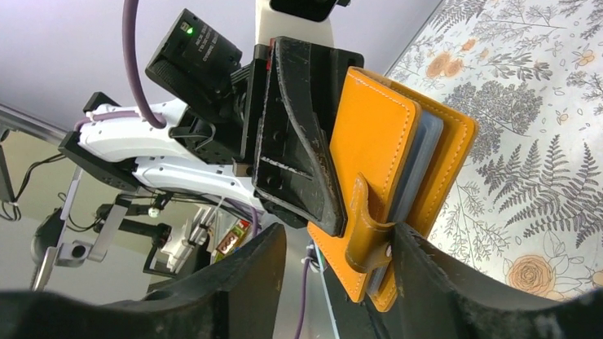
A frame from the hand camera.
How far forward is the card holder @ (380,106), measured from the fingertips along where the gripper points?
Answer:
roughly 1.7 inches
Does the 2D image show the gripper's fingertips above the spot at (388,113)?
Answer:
no
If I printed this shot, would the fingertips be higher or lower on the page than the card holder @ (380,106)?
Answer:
lower
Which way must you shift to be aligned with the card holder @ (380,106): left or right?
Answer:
right
